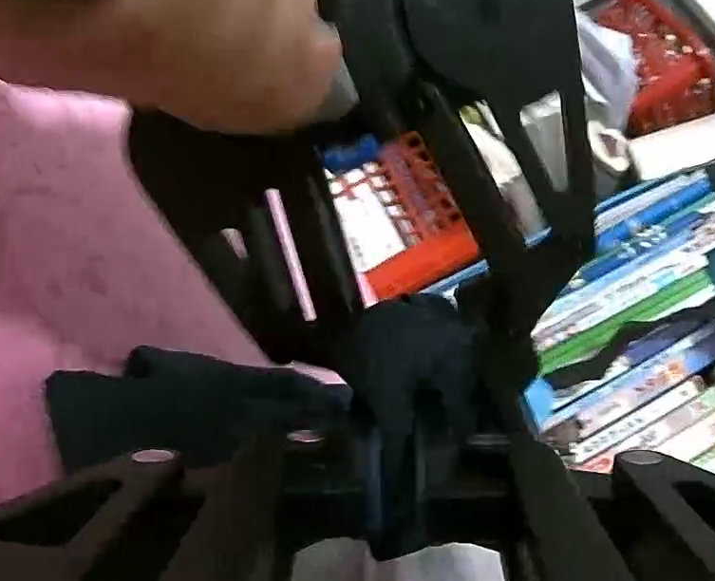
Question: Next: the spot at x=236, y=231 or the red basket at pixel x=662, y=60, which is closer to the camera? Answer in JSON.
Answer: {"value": "spot at x=236, y=231"}

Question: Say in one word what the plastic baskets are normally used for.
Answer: Storage

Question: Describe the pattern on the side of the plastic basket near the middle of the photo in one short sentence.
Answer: It has a grid of open holes.

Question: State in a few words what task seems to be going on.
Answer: Handling a dark piece of fabric

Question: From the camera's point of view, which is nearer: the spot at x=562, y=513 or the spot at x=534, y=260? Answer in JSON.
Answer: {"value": "spot at x=562, y=513"}

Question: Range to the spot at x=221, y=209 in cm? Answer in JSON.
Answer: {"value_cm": 20.2}

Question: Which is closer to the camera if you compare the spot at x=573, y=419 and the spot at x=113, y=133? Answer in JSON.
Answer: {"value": "spot at x=113, y=133"}

